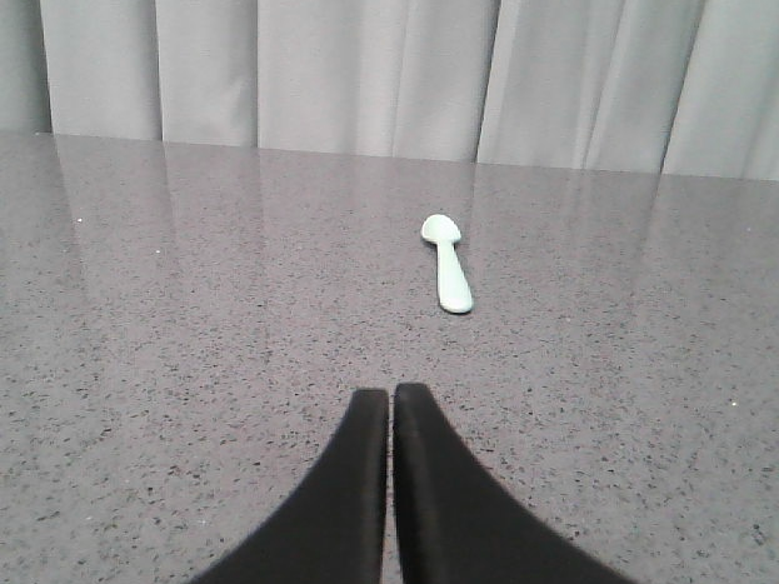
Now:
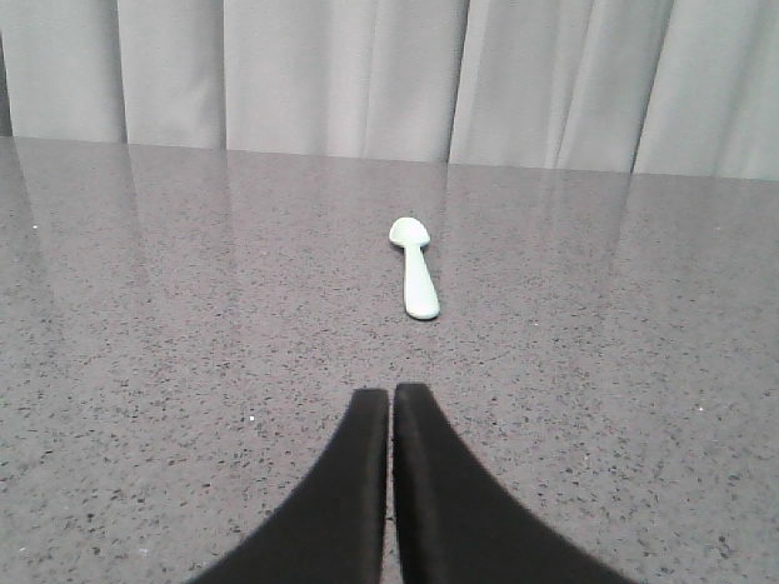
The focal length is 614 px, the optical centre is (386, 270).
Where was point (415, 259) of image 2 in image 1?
[448, 255]
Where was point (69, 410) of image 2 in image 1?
[124, 392]
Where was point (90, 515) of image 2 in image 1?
[150, 489]
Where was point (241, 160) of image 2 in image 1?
[273, 158]
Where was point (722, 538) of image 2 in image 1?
[756, 526]
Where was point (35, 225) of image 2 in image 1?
[80, 218]
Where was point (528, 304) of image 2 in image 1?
[560, 300]
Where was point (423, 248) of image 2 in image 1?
[455, 244]
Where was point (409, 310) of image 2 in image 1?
[443, 304]
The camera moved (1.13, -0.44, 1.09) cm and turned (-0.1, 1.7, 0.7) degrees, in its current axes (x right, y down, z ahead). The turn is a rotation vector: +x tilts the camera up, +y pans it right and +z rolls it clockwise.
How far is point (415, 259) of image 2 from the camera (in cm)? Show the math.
Same point in image 1: (448, 255)
Lens distortion: small
Corrected for the turn = (448, 255) rotated by (0.1, -1.7, -0.7) degrees = (429, 253)
Shift in x = 429 - 415 = 14 px
Pixels from centre = 429 - 386 = 43 px
Depth = (focal length * move right - pixels from centre * move ahead) / shift = (614 * 1.13 - 43 * 1.09) / 14 = (693.82 - 46.87) / 14 = 646.95 / 14 = 46.2 cm
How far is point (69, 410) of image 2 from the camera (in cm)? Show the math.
Same point in image 1: (124, 392)
Lens distortion: small
Corrected for the turn = (124, 392) rotated by (0.1, -1.7, -0.7) degrees = (104, 396)
Shift in x = 104 - 69 = 35 px
Pixels from centre = 104 - 386 = -282 px
Depth = (focal length * move right - pixels from centre * move ahead) / shift = (614 * 1.13 - (-282) * 1.09) / 35 = (693.82 - (-307.38)) / 35 = 1001.2 / 35 = 28.6 cm
